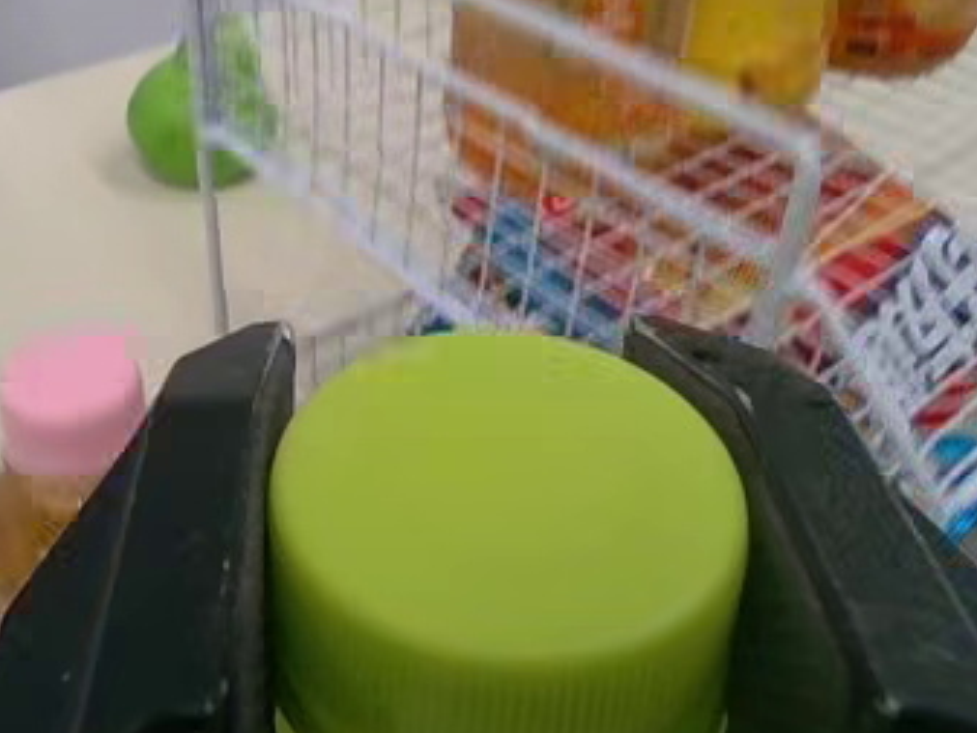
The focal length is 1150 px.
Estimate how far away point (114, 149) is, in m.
0.602
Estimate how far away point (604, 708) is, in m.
0.064
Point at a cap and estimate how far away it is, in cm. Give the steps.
Position in the image: (508, 517)
Endpoints: (273, 593), (737, 593)
Apparent size = 737 - 273 = 464 px
Actual size ≈ 2.7 cm
Distance = focal length · actual size / apparent size = 1150 · 2.7 / 464 = 6.7 cm
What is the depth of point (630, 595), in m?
0.065
